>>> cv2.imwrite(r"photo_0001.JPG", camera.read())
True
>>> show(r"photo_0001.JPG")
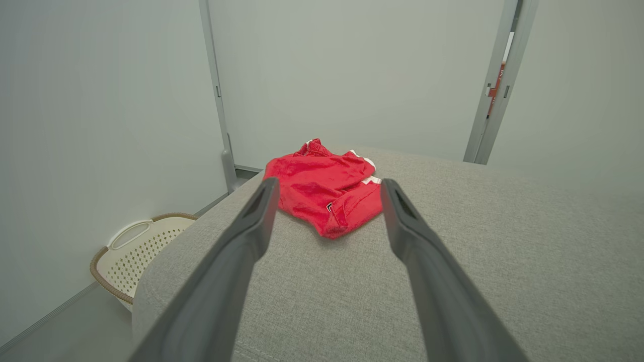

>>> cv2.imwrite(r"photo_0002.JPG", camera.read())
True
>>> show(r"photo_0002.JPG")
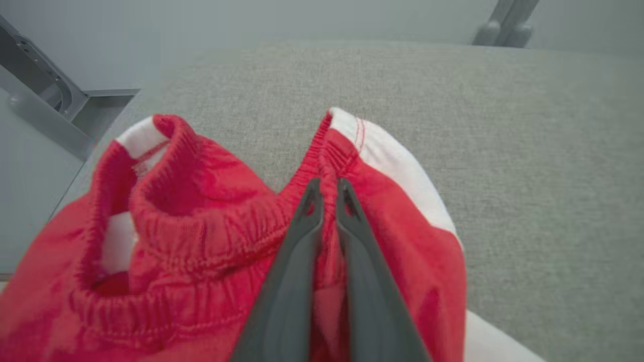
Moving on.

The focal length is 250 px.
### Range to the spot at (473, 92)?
18.6 cm

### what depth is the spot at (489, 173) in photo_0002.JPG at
14.5 cm

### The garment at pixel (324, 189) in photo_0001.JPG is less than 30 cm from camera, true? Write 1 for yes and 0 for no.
0

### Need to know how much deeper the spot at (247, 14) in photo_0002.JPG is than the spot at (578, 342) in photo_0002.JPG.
37.2 cm

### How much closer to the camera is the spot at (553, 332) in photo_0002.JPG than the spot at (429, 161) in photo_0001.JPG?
42.2 cm

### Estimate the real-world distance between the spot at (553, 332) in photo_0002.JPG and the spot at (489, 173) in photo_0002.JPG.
8.2 cm

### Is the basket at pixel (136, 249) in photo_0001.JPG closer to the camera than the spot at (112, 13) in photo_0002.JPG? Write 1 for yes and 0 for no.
0

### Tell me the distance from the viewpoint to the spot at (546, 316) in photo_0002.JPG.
10.3 cm

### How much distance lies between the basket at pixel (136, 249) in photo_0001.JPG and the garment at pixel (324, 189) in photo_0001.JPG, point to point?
62.3 cm

